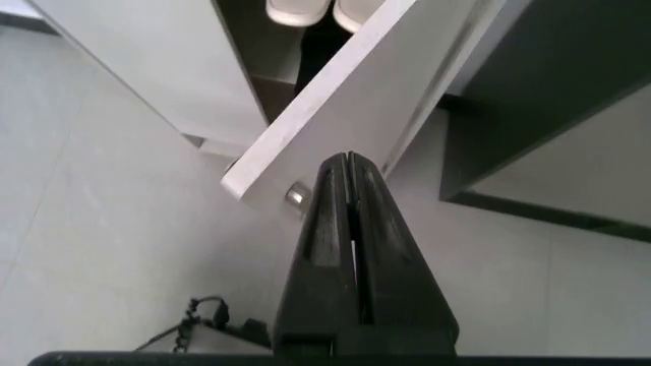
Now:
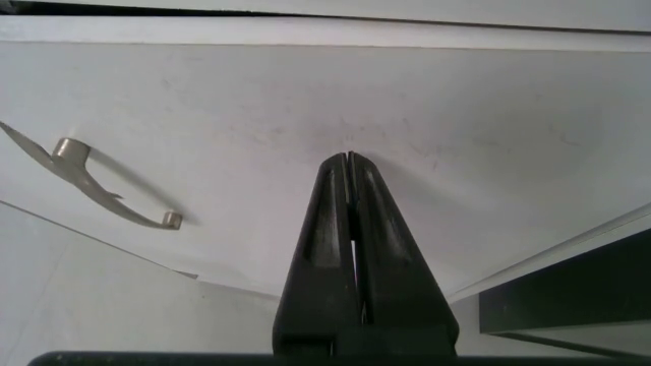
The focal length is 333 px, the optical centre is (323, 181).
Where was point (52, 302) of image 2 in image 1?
[65, 166]
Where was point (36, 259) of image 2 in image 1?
[43, 129]
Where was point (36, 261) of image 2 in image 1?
[44, 131]
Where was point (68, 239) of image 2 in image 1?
[73, 112]
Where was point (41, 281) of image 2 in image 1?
[51, 148]
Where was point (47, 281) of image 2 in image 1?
[57, 148]
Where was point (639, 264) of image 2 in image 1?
[550, 101]
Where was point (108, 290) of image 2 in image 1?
[116, 158]
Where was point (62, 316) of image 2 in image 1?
[76, 178]
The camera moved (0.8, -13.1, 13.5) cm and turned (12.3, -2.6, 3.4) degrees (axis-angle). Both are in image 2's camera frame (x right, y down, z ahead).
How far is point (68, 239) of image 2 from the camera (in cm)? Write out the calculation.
Same point in image 1: (73, 112)
Lens distortion: small
Corrected for the turn = (73, 112) rotated by (-12.3, 2.6, -3.4) degrees = (98, 199)
Shift in y = 199 - 239 = -40 px
Pixels from centre = 199 - 181 = 18 px
Depth = (focal length * move down - pixels from centre * move ahead) / shift = (333 * (-13.1) - 18 * 13.5) / (-40) = (-4362.3 - 243) / (-40) = -4605.3 / (-40) = 115.1 cm
